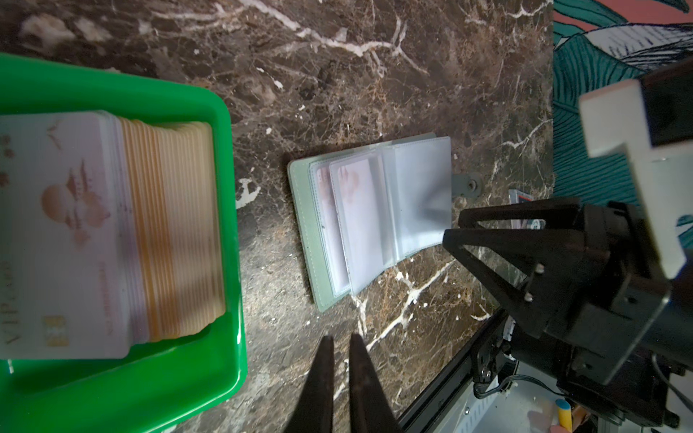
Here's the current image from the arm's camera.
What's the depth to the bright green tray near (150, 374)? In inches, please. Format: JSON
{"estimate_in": 4.7}

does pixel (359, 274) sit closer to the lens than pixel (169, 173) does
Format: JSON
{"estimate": false}

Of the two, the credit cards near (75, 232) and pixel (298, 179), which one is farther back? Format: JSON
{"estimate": "pixel (298, 179)"}

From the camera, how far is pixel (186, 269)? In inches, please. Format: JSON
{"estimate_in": 4.2}

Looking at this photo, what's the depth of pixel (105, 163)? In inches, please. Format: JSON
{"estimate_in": 3.5}

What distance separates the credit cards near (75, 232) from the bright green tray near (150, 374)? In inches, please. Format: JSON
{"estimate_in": 2.9}

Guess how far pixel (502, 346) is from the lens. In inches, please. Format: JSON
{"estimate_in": 14.1}

